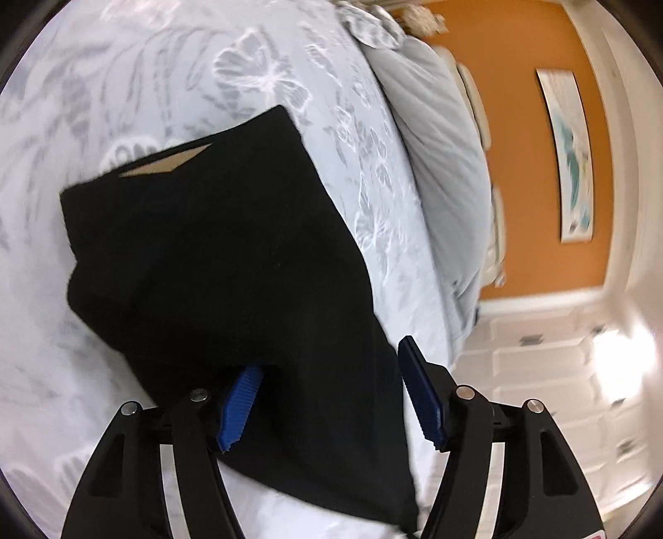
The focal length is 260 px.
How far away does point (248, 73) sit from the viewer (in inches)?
6.08

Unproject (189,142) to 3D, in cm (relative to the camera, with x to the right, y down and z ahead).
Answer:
(-8.0, -7.6, 11.2)

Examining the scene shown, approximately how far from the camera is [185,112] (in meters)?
0.11

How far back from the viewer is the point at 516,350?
5.820 feet

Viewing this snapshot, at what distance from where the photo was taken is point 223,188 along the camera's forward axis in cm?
11.9

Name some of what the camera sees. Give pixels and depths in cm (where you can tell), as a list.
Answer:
- pale bedspread (269,83): 17.9 cm
- tan label (166,166): 10.1 cm
- white tiled floor (560,382)
- grey duvet (448,187): 72.6 cm

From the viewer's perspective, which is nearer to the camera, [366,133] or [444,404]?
[444,404]

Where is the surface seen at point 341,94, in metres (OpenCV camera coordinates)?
(0.013, -0.284, 0.323)

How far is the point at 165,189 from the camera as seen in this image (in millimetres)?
97

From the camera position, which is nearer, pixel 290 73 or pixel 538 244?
pixel 290 73

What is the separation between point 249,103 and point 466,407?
0.738 ft

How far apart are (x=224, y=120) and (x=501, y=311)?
9.086ft

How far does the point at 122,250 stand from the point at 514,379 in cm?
229.9

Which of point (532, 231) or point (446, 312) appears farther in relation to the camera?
point (532, 231)

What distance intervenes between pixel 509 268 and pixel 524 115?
4.449 ft

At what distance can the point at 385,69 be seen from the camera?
0.52m

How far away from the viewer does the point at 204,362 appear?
0.344 ft

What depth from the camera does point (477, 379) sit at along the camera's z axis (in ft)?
5.73
